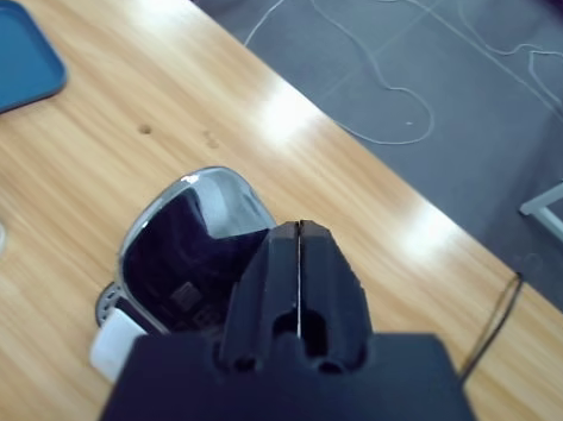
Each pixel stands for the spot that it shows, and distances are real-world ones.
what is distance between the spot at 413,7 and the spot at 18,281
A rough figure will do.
2447 mm.
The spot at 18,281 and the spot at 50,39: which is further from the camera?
The spot at 50,39.
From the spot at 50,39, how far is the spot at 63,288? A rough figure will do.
337 mm.
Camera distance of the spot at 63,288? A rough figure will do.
345 mm.
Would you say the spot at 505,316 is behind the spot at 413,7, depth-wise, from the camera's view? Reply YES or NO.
NO.
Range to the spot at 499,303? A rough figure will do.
466 mm.
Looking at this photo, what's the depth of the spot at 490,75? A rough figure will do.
2086 mm.
